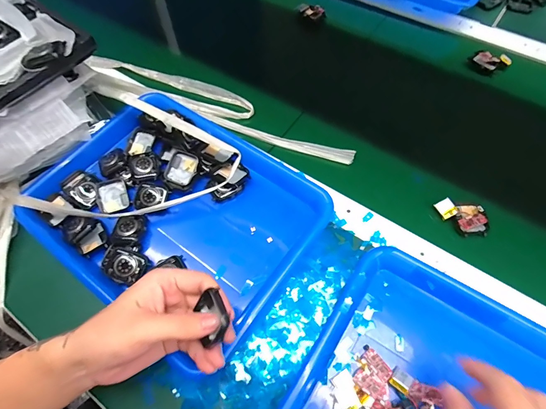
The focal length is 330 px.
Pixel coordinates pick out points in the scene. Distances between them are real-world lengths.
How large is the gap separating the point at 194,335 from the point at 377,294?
0.667 feet

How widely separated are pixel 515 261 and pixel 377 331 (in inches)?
7.21

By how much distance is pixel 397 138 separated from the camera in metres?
0.68

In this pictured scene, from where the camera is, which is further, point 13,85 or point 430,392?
point 13,85

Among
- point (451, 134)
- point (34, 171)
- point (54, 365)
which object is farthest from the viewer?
point (451, 134)

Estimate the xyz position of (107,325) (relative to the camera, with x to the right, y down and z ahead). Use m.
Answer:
(-0.127, 0.093, 0.255)

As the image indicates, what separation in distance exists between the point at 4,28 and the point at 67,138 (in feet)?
0.44

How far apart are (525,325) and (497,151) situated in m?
0.42

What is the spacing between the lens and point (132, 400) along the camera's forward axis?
1.095 ft

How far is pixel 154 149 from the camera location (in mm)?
462

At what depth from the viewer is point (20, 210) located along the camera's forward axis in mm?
406

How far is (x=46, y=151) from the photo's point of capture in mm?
435

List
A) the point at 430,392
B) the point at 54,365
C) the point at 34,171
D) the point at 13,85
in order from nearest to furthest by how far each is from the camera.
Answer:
the point at 54,365 → the point at 430,392 → the point at 13,85 → the point at 34,171

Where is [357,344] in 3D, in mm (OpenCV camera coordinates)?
(87, 144, 339)

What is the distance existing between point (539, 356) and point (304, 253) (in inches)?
9.77

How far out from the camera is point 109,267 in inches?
14.74

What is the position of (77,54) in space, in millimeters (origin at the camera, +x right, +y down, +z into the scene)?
(-241, -184, 408)

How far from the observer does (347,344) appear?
1.117ft

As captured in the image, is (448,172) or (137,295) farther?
(448,172)

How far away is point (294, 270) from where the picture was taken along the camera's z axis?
37.8cm

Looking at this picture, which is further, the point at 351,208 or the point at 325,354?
the point at 351,208

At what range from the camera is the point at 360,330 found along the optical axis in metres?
0.35

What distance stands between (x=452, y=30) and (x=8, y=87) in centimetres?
66.8
